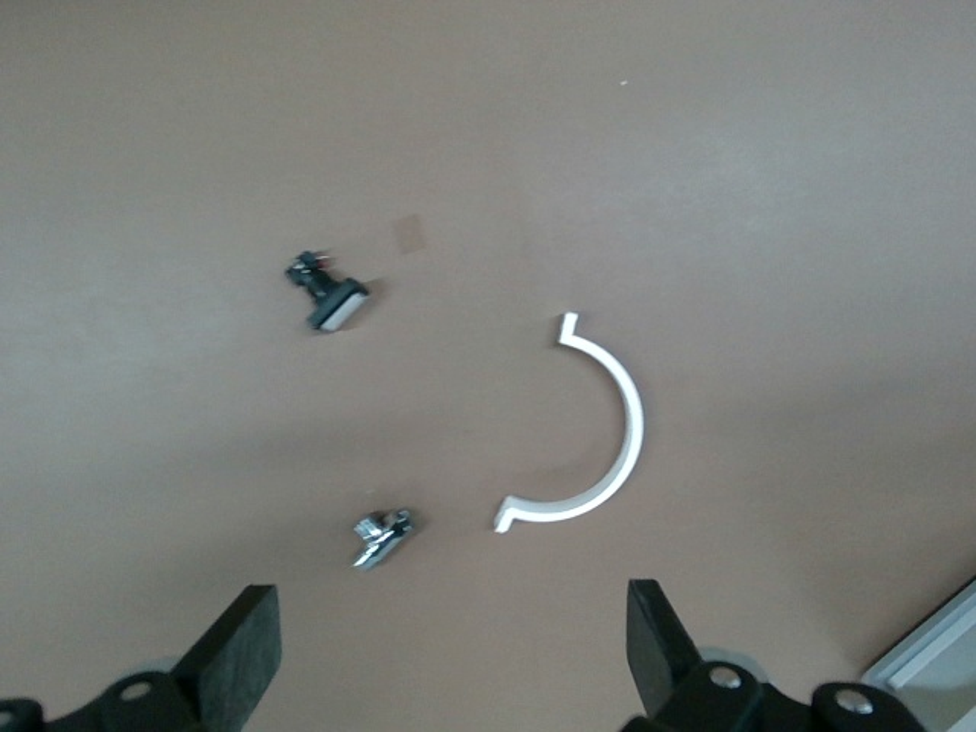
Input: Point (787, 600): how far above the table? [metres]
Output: ~0.000 m
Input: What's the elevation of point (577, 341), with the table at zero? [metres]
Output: ~0.017 m
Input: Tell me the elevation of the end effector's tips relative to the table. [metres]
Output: ~0.347 m
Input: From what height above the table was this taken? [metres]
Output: ~0.504 m
